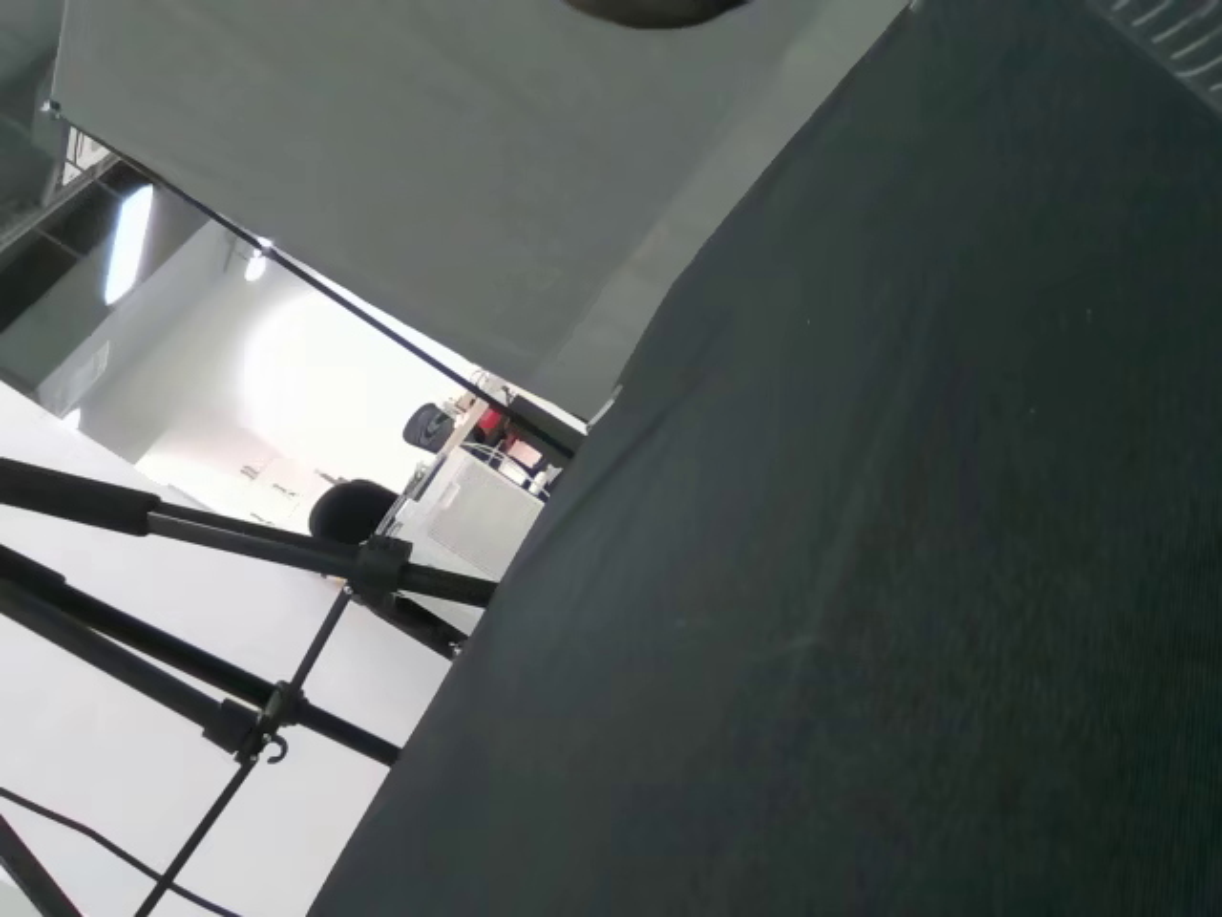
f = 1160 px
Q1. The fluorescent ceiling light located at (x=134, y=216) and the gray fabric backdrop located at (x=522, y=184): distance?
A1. Roughly 229.8 inches.

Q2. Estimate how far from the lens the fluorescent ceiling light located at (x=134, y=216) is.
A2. It's 281.8 inches away.

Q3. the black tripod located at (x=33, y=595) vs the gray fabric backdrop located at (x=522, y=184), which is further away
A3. It's the gray fabric backdrop.

